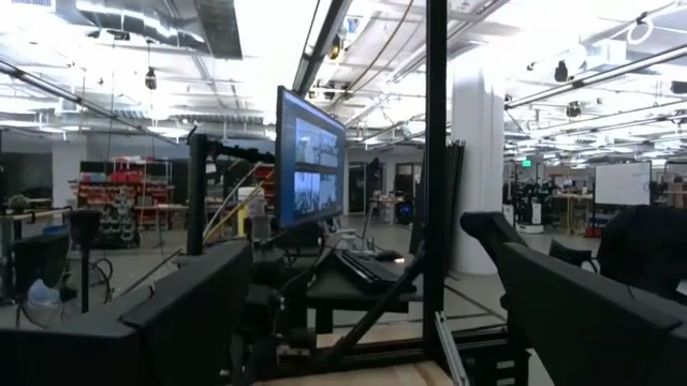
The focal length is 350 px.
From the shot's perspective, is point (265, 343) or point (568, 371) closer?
point (568, 371)

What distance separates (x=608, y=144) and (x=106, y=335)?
6.356 metres

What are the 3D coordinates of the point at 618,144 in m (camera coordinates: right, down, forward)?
(3.976, -0.750, 5.012)

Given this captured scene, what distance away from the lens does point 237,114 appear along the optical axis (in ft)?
16.898

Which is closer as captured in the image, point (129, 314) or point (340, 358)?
point (129, 314)

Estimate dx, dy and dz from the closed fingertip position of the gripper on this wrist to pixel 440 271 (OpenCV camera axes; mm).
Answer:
(198, 149, 656)

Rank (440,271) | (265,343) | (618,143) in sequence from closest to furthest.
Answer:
(265,343) < (440,271) < (618,143)

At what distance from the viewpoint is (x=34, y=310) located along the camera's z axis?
2.720 m

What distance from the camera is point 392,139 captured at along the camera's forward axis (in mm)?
5075

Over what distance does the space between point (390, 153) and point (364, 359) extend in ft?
14.768

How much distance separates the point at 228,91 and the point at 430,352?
16.778 ft

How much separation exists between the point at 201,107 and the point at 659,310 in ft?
18.377

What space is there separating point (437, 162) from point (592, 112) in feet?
18.258

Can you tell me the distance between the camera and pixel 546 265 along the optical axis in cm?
8.7

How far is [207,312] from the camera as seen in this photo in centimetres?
7.9

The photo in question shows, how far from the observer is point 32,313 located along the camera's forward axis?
8.908 feet

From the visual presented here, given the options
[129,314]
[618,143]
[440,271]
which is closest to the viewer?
[129,314]

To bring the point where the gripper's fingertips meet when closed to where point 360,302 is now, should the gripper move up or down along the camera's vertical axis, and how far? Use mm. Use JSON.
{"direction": "down", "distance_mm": 283}

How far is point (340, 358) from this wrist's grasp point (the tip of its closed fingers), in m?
0.687

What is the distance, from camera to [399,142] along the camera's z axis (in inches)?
197.83

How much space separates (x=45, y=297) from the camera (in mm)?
2757

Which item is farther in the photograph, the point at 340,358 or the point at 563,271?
the point at 340,358

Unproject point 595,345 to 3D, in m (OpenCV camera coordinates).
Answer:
(0.052, 0.031, 0.071)

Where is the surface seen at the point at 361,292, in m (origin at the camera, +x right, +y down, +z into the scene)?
(0.043, 0.283, 1.018)

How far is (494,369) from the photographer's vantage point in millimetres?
806

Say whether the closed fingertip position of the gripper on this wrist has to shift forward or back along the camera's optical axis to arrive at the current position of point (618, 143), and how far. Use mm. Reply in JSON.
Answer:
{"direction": "forward", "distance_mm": 4901}

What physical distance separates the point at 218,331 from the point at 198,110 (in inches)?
218.46
